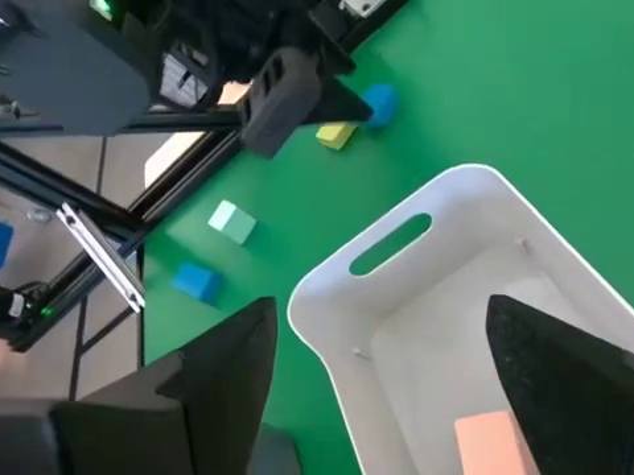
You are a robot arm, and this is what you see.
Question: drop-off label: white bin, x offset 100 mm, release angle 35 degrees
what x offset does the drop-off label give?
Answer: 100 mm

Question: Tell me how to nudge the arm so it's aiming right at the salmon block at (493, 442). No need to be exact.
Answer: Shift it 6 cm to the right and 10 cm down.

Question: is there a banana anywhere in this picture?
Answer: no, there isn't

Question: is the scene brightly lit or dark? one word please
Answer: bright

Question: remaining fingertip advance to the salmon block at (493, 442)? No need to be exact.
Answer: Around 5 cm to go.

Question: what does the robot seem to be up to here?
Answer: sorting blocks into a bin

